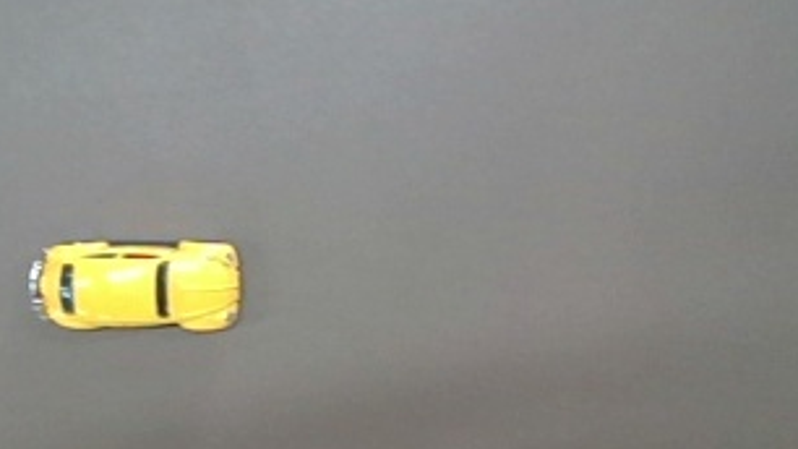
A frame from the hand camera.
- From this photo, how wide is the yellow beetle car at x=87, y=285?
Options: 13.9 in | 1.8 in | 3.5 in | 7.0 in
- 1.8 in
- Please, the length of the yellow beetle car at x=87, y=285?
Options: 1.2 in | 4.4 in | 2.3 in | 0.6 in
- 4.4 in
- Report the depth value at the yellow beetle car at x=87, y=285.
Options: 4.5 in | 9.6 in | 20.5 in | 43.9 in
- 20.5 in
